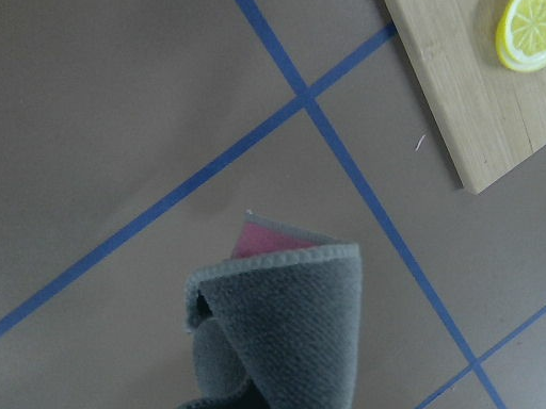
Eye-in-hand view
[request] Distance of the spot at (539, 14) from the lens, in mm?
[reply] 350mm
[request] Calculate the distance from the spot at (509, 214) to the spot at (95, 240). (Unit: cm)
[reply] 37.2cm
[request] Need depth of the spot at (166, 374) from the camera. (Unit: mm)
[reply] 420mm
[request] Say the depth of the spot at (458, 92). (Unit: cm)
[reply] 37.8cm
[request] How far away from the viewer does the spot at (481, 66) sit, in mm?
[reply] 375mm
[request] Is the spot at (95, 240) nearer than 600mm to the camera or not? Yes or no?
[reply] yes
